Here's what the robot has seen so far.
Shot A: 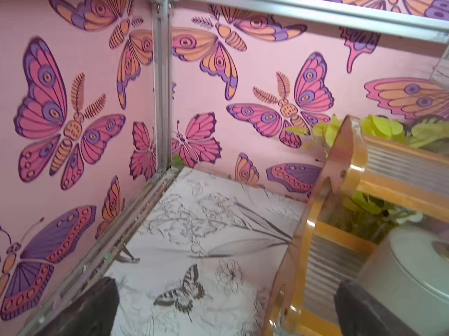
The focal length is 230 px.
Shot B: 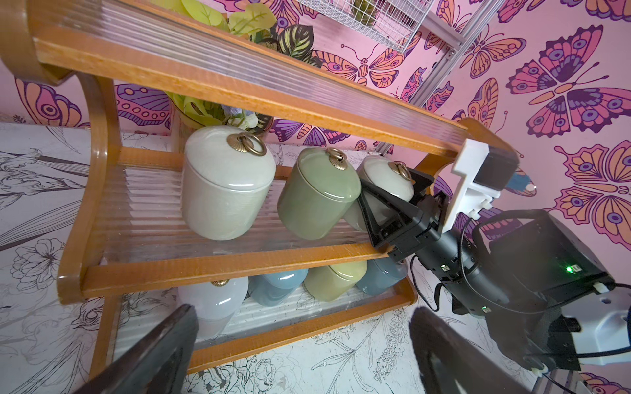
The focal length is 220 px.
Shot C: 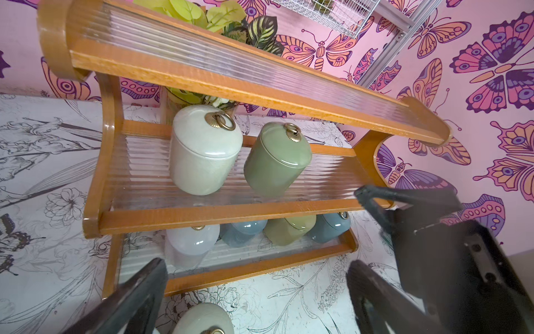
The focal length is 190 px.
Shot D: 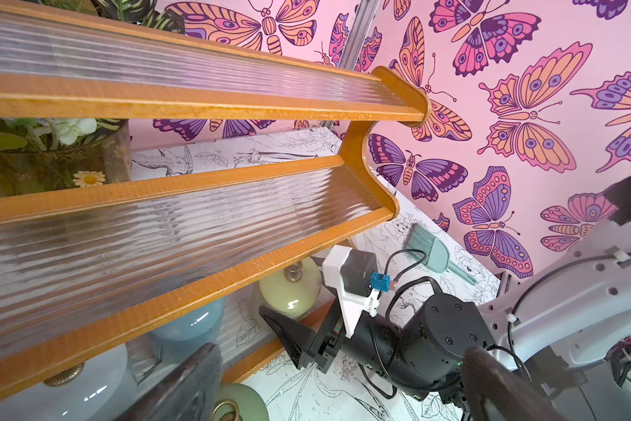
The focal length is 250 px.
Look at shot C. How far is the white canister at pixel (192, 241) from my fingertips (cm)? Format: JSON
{"value_cm": 18.6}
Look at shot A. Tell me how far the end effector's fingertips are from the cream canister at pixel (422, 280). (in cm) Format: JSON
{"value_cm": 17.9}
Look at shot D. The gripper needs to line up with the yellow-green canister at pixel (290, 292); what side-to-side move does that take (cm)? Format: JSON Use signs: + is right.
{"right_cm": -6.2}
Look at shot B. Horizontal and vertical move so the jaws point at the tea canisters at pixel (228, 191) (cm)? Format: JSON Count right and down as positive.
{"right_cm": -5.7, "down_cm": -1.6}
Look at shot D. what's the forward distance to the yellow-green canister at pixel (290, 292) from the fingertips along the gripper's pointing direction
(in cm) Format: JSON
{"value_cm": 16.0}
